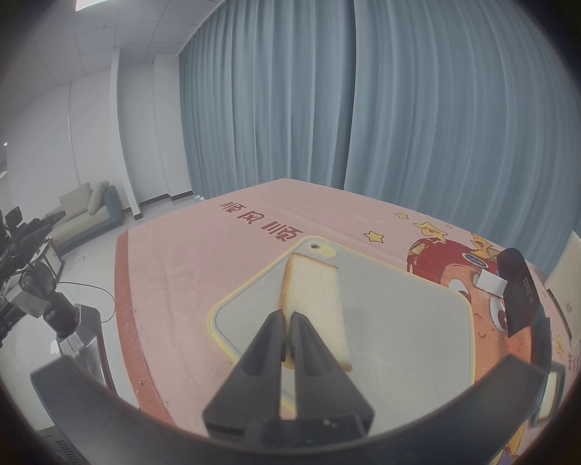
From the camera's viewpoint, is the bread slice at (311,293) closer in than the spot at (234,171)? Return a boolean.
True

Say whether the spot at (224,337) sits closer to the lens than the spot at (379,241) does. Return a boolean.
True

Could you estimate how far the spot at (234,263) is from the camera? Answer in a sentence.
The depth is 20.8 cm.

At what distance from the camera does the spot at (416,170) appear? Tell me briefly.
Around 66.9 cm.

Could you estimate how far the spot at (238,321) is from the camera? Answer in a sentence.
That's 13.5 cm.

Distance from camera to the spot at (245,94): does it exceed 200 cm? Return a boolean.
False

